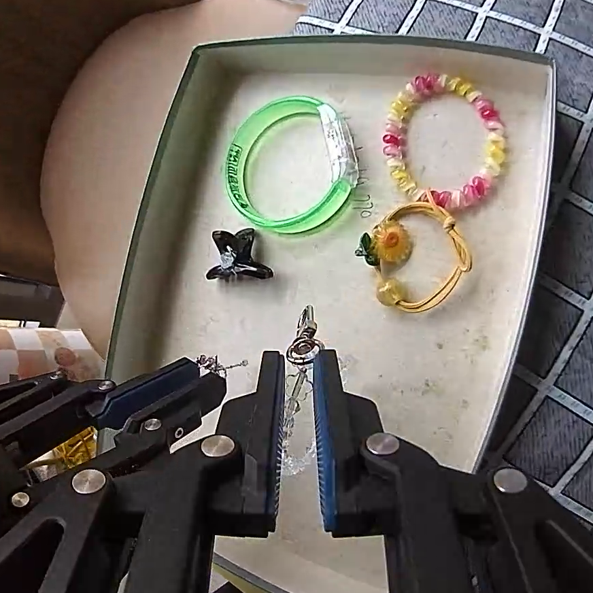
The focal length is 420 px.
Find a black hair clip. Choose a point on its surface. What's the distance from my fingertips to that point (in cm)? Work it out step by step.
Where the fingertips would meet: at (298, 374), depth ≈ 12.9 cm
Black hair clip: at (236, 247), depth ≈ 22.0 cm
Forward = object depth - fingertip depth = 22.0 - 12.9 = 9.1 cm
Right of the fingertips ≈ -3.2 cm
Down from the fingertips ≈ -4.3 cm
Distance = √(forward² + right² + down²) = √(9.1² + (-3.2)² + (-4.3)²) = 10.6 cm
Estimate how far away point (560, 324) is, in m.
0.165
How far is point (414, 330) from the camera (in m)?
0.192
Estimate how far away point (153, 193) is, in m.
0.241
